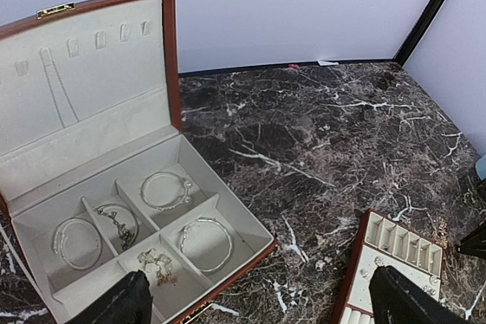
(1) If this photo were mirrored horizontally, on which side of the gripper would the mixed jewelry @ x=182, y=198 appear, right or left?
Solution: right
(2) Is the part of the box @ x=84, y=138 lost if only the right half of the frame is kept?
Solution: yes
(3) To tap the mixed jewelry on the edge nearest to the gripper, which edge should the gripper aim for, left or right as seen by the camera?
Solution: right
